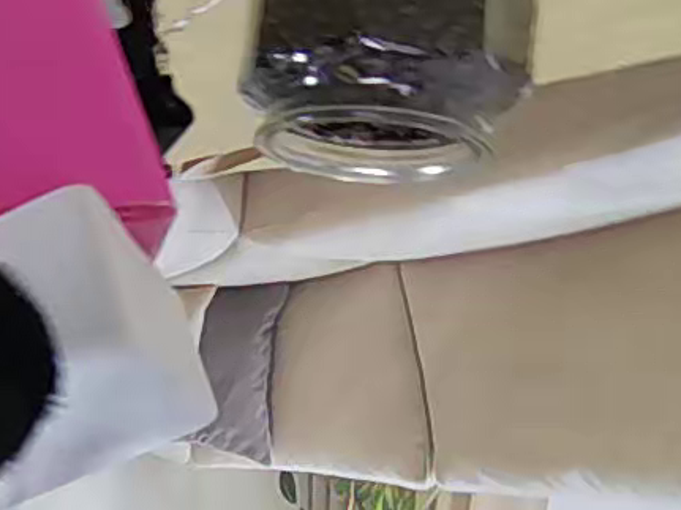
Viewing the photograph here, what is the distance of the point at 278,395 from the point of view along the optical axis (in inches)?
36.95

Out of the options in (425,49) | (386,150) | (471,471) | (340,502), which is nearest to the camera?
(425,49)

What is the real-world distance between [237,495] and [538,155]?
0.499 meters

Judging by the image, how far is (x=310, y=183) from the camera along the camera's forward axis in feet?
3.099

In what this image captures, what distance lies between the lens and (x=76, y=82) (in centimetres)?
16.6

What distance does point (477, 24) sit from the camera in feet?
1.059

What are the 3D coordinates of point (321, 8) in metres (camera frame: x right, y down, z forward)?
(-0.009, -0.088, 0.326)

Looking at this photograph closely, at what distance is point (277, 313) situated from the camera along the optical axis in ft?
3.179

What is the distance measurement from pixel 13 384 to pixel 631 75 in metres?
0.663

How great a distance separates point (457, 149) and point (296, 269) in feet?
1.972

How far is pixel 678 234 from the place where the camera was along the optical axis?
0.638m

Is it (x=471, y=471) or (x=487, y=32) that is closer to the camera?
(x=487, y=32)

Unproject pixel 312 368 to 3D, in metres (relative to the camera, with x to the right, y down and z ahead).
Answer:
(-0.033, 0.121, 0.911)

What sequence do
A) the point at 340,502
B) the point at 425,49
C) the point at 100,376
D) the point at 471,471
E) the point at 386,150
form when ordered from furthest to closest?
the point at 340,502 → the point at 471,471 → the point at 386,150 → the point at 425,49 → the point at 100,376

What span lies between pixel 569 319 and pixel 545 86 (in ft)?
0.604

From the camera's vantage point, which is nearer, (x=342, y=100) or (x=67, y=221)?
(x=67, y=221)

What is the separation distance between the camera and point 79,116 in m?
0.163

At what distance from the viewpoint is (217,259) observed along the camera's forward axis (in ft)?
3.438

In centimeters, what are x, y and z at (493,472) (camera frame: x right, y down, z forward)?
(12.2, 17.8, 70.9)

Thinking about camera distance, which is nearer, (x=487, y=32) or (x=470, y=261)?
(x=487, y=32)

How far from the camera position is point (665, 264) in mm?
640

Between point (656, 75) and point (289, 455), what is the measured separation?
0.499 meters

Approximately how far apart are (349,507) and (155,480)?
1.136 feet
